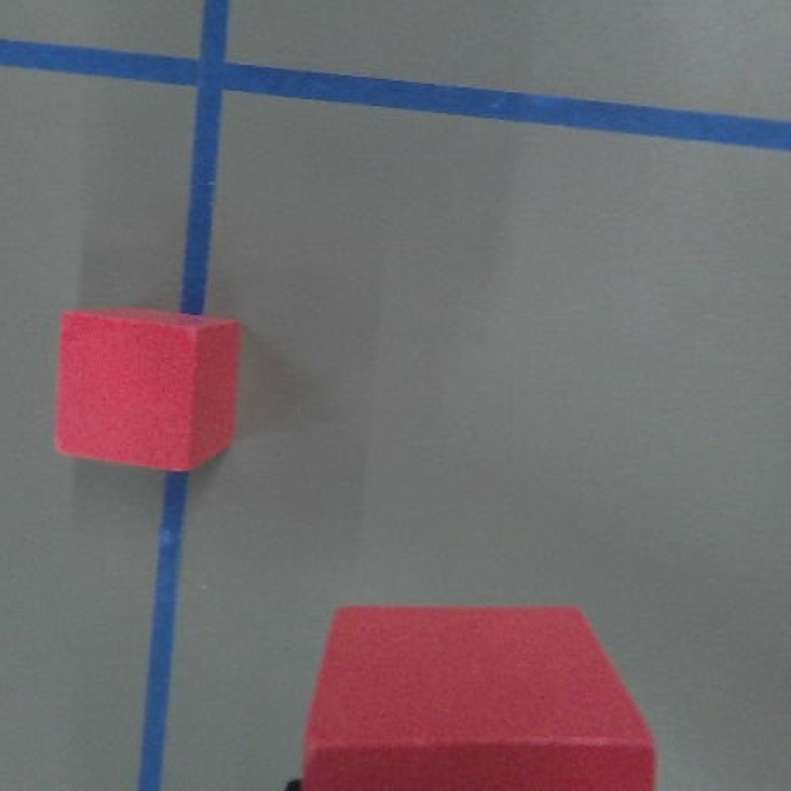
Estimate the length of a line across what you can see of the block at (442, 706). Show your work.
Physical span ≈ 5.0 cm
Endpoints: (312, 706), (636, 706)
Span in the image = 636 - 312 = 324 px
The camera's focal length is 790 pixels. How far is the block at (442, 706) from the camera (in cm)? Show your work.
Depth = focal length × physical span / span in the image = 790 × 5.0 / 324 = 12.2 cm
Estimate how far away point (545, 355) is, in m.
0.297
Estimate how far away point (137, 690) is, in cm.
34.3
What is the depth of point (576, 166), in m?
0.287
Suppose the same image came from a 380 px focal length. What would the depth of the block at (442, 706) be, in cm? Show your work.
Depth = focal length × physical span / span in the image = 380 × 5.0 / 324 = 5.9 cm
